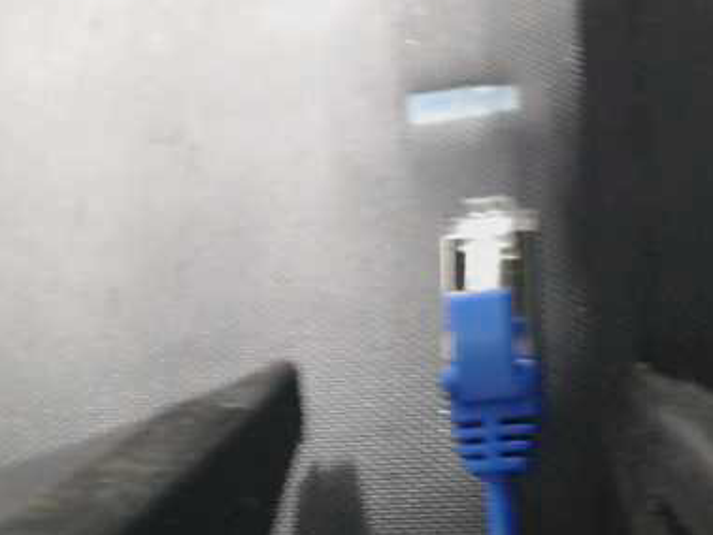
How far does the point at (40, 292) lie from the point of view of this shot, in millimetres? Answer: 197 millimetres
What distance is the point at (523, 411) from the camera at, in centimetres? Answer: 15.2 centimetres
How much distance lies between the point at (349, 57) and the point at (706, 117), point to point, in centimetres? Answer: 5.7 centimetres
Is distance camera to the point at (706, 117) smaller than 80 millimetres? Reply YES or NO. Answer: NO
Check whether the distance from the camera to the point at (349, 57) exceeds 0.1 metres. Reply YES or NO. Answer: YES
